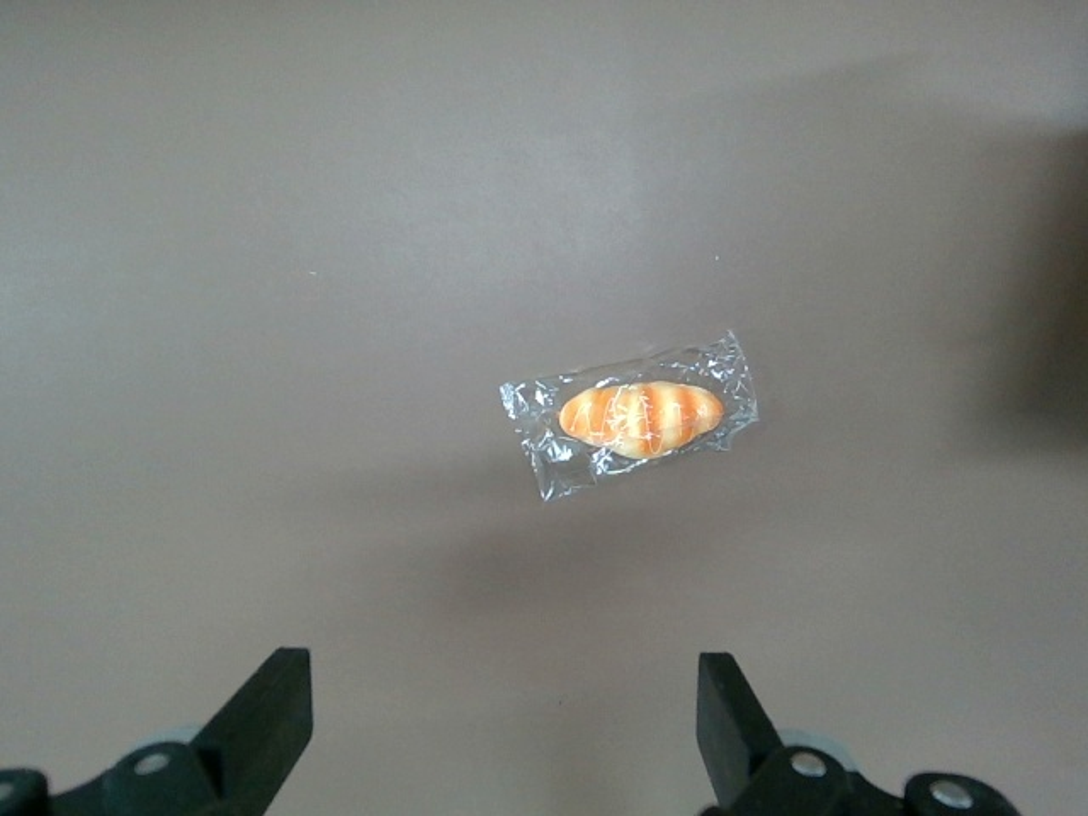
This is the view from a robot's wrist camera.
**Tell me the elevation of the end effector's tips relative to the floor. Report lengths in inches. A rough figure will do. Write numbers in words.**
sixteen inches

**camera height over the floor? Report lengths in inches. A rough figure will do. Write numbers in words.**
twenty-two inches

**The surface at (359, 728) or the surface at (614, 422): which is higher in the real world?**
the surface at (614, 422)

